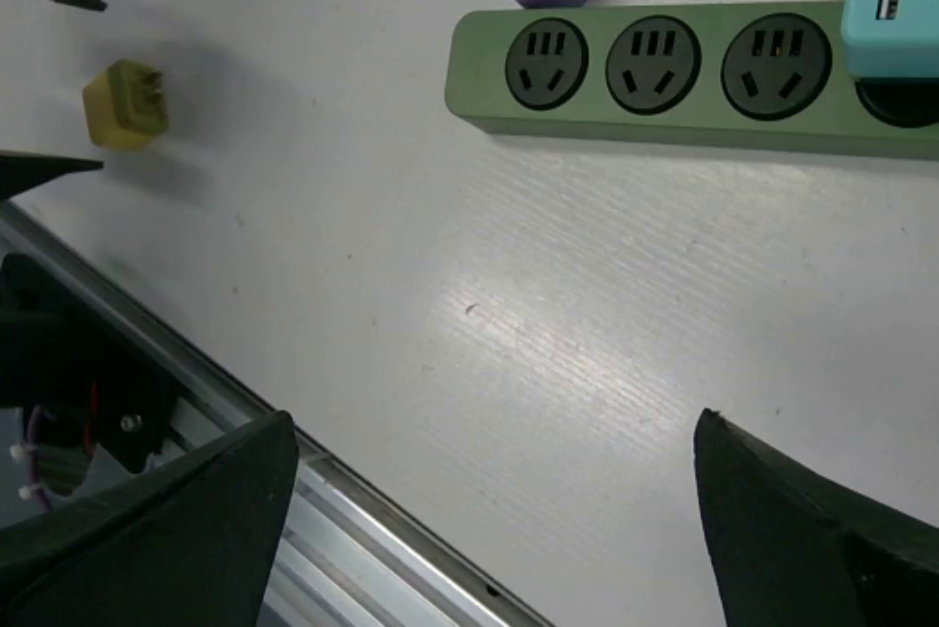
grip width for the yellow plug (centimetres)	4.9
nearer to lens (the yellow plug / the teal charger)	teal charger
